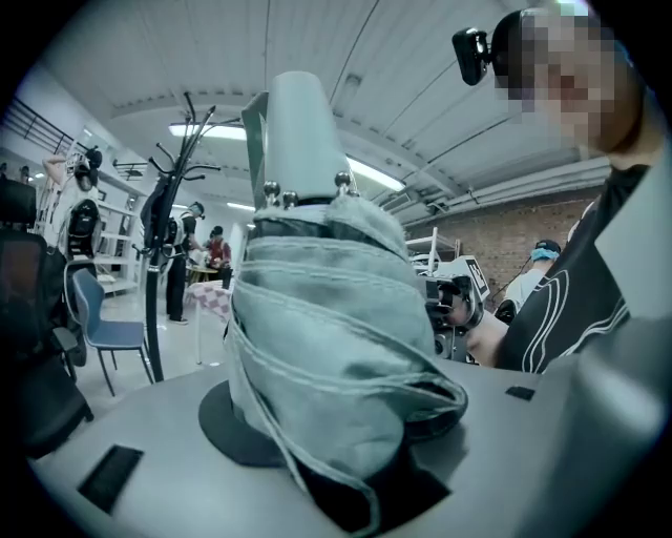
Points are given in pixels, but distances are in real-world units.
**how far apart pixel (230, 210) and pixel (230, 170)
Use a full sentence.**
Measured point to point, pixel (230, 210) and pixel (230, 170) are 70.7 inches apart.

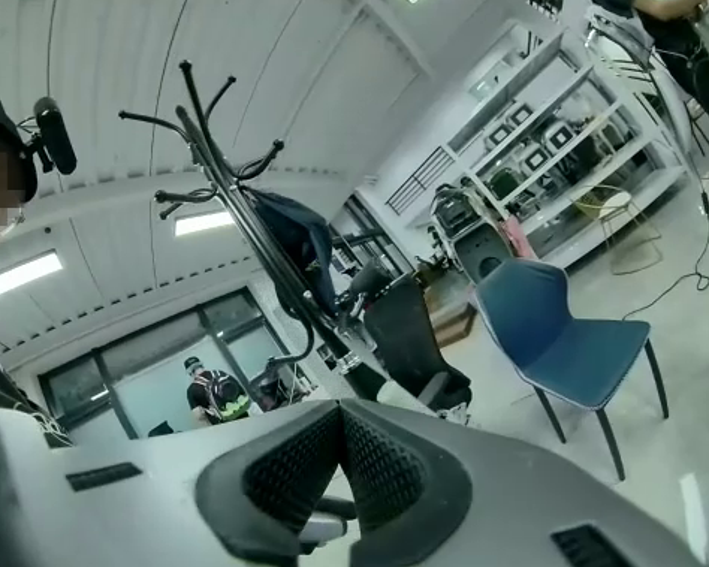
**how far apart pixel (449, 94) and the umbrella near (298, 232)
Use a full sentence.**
Measured point to point, pixel (449, 94) and the umbrella near (298, 232) are 288.8 inches apart.

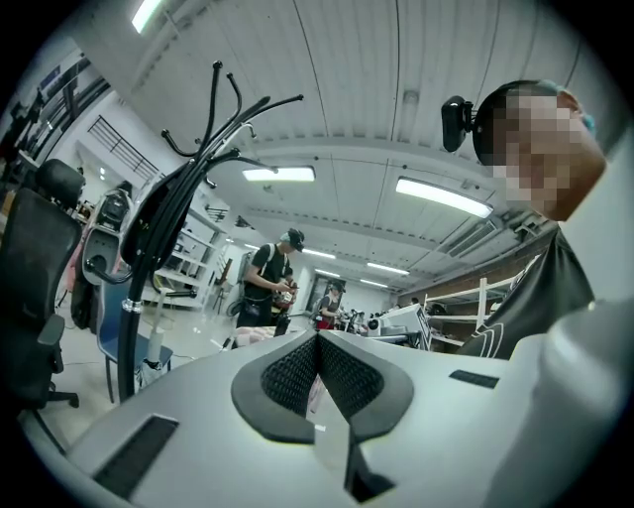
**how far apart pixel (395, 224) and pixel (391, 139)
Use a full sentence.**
Measured point to point, pixel (395, 224) and pixel (391, 139) are 68.5 inches apart.

